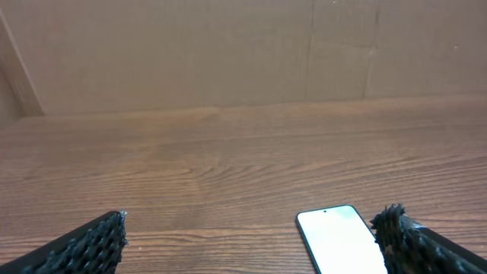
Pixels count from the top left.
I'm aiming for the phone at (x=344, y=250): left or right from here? My answer: right.
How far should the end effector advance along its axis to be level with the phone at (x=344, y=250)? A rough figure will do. 4 inches or so.
